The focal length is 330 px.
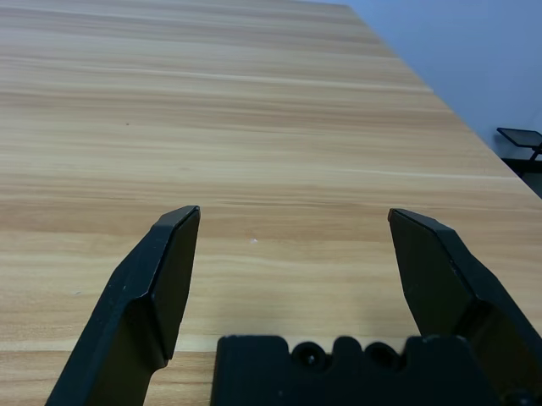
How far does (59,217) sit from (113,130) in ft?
0.358

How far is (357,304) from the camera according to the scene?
0.625ft

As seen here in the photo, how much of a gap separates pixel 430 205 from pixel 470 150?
110 mm

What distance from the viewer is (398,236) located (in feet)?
0.395

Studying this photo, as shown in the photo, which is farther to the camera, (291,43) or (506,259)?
(291,43)

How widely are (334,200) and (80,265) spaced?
0.176 meters

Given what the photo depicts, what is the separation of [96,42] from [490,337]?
1.765 feet

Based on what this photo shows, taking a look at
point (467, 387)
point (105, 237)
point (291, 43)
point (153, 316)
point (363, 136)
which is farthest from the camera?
point (291, 43)

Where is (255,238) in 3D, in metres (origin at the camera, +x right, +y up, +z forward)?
(-0.007, -0.024, 0.222)

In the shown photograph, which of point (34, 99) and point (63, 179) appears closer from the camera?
point (63, 179)

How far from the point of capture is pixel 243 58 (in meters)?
0.442

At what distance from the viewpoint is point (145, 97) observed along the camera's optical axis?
13.69 inches

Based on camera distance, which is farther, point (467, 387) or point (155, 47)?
point (155, 47)

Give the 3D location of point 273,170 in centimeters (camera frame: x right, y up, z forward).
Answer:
(0.5, 2.7, 27.6)

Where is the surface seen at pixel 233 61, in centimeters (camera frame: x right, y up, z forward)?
(-4.3, 18.6, 43.5)

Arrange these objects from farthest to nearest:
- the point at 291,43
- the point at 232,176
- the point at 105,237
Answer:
the point at 291,43 → the point at 232,176 → the point at 105,237

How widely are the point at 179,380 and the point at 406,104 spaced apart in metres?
0.366

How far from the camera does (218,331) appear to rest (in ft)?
0.569

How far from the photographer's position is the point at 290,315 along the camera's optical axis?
18.3 cm

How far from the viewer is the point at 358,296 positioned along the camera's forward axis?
7.67 inches

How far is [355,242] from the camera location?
0.226 meters

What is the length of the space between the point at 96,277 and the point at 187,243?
0.366 feet

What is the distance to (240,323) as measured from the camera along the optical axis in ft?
0.583
